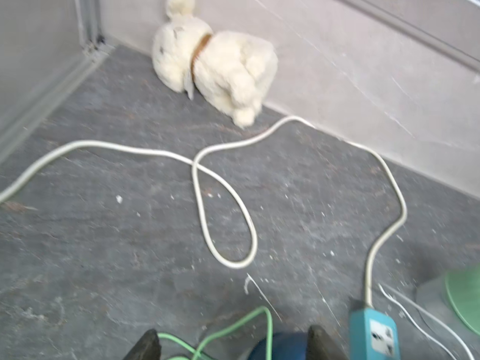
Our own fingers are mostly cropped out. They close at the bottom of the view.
<question>What is the current distance between the fingertips and the blue power strip at x=372, y=327? Answer in inches. A rough figure will do.</question>
<answer>Approximately 12 inches</answer>
<question>How far from the tips of my gripper is the mint green grinder at x=478, y=298? Answer in inches. A rough figure will do.</question>
<answer>Approximately 16 inches</answer>
